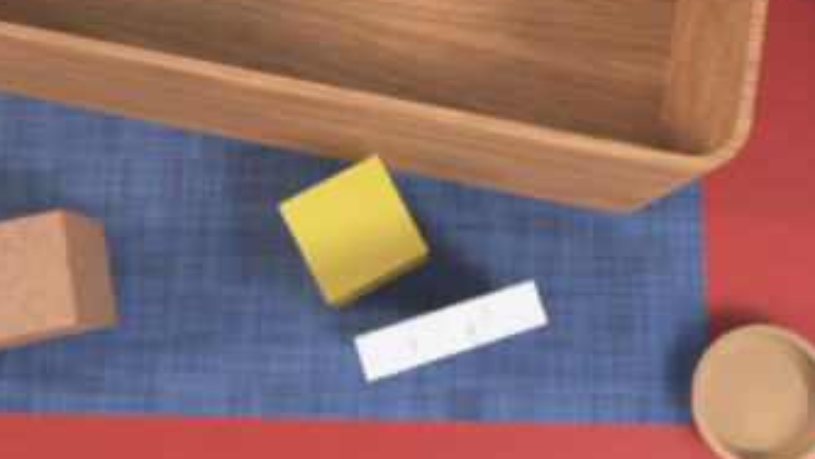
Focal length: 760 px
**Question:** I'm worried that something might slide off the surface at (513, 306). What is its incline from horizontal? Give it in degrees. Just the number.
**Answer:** 0

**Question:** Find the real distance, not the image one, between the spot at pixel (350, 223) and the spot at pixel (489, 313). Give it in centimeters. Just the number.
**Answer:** 7.8

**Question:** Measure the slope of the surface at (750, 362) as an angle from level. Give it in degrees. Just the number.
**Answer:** 0

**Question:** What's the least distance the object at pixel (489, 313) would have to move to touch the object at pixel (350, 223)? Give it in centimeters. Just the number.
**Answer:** 1.8

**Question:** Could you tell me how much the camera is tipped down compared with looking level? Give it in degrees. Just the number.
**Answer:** 83

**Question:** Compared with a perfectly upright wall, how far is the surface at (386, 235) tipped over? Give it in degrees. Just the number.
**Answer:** 90

